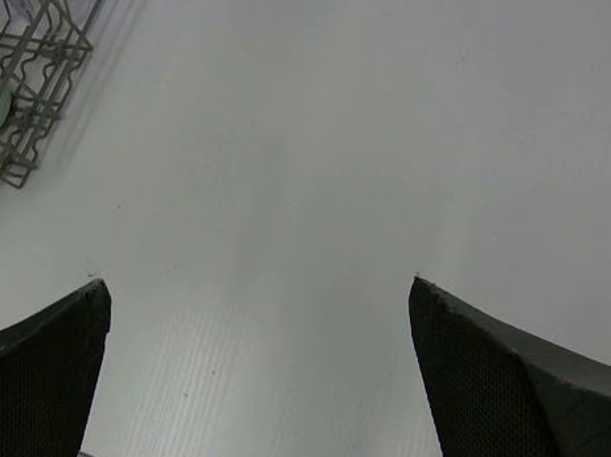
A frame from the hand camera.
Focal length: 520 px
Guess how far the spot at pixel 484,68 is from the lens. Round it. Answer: Looks like 47 centimetres.
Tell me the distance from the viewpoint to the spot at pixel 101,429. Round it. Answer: 41 centimetres from the camera.
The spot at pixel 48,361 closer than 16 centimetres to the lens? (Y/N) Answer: Y
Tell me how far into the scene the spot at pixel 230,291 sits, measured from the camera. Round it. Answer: Estimated at 43 centimetres.
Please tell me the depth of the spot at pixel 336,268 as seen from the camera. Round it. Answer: Somewhere near 43 centimetres.
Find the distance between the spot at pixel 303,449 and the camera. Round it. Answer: That's 39 centimetres.
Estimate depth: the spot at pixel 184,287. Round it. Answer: The spot at pixel 184,287 sits about 44 centimetres away.
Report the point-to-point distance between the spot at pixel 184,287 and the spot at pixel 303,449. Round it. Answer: They're about 16 centimetres apart.
